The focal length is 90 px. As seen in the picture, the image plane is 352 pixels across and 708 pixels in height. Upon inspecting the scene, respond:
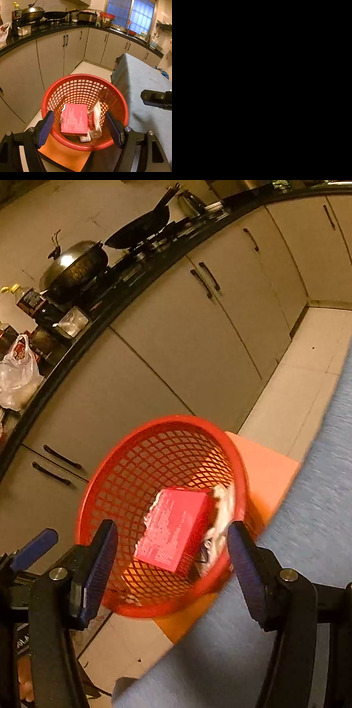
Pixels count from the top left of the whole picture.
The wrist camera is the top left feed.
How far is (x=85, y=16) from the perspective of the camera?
112.6 centimetres

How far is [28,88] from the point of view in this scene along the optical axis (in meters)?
0.570

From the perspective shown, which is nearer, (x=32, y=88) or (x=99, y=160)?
(x=99, y=160)

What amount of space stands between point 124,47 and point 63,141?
1.561 meters

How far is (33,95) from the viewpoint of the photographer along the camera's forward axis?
65.7 cm

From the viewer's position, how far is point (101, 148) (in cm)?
12.3

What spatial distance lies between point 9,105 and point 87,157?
575 mm

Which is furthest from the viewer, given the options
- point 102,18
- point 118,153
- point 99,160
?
point 102,18

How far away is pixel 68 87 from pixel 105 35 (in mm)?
1393

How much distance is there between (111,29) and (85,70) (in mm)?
961

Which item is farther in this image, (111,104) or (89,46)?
(89,46)

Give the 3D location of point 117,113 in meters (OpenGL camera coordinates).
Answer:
(0.088, -0.074, -0.219)

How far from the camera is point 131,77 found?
1.049ft

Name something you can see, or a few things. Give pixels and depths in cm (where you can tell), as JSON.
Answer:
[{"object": "white-and-red wet-wipe packet", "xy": [96, 121], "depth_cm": 24.3}, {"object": "frying pan", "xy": [56, 15]}, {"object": "red basket", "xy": [84, 79], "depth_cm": 26.5}, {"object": "lidded wok", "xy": [32, 13]}, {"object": "blue-covered desk", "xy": [143, 85], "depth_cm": 30.2}, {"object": "red box", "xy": [74, 120], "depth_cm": 23.2}]

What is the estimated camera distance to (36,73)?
2.006 ft

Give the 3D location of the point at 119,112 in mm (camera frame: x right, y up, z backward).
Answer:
(91, -69, -210)

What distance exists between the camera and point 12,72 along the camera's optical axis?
1.213 feet

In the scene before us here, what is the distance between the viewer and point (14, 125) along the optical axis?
472mm
